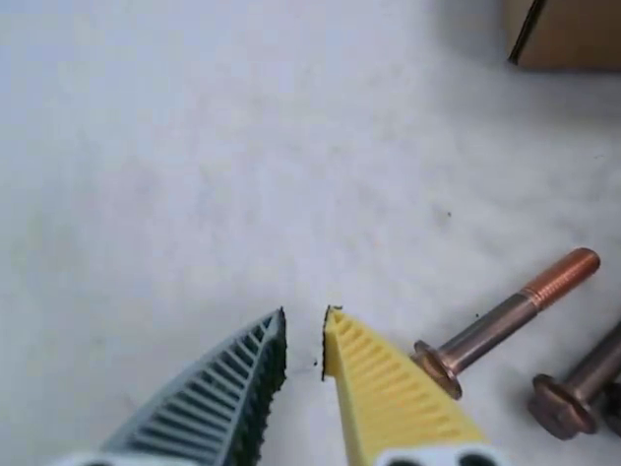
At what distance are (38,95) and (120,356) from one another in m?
0.136

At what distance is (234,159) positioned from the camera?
0.193 meters

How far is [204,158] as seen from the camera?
0.638 ft

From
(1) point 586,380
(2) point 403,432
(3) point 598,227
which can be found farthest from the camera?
(3) point 598,227

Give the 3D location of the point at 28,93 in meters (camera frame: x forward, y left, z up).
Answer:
(0.218, 0.138, 0.068)

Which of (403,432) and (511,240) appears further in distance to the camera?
(511,240)

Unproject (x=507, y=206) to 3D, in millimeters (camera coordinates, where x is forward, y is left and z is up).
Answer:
(171, -76, 10)

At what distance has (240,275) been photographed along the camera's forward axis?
0.175m

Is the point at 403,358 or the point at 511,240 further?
the point at 511,240

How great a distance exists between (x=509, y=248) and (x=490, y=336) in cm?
3.7

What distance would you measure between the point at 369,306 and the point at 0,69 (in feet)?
0.718

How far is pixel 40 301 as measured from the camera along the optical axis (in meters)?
0.180

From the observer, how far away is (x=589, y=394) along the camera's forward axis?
5.30 inches

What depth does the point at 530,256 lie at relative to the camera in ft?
0.539

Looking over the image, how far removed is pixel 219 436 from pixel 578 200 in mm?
156

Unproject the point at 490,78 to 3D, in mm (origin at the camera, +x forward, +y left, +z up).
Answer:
(191, -77, 66)

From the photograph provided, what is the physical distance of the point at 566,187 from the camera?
0.563 ft

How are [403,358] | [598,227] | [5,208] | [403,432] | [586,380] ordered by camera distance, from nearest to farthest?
1. [403,432]
2. [403,358]
3. [586,380]
4. [598,227]
5. [5,208]

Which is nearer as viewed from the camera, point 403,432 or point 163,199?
point 403,432

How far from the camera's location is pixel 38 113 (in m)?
0.213

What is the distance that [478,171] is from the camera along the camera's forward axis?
0.582 feet

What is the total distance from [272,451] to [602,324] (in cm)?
12.2

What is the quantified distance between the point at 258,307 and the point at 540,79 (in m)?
0.151
